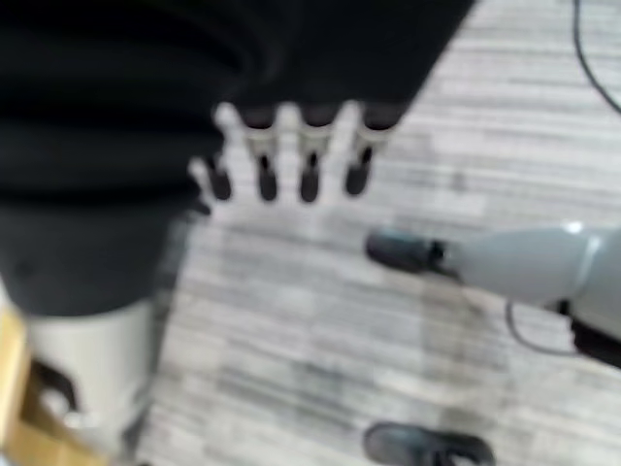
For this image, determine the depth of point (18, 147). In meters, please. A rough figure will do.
0.07 meters

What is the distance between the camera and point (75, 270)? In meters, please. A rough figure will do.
0.09 meters

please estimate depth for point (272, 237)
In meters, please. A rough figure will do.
0.58 meters

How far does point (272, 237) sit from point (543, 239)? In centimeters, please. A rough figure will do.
43 centimeters

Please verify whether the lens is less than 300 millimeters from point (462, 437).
no

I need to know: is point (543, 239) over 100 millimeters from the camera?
yes

